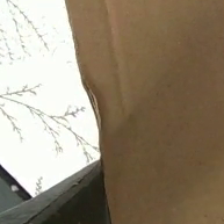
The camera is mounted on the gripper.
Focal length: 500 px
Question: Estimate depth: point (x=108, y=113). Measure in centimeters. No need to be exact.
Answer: 14 cm

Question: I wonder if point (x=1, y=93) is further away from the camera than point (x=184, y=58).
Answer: yes

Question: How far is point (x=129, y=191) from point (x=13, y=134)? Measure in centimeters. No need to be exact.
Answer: 15 cm

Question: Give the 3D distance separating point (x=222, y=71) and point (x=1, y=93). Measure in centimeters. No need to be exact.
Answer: 16 cm

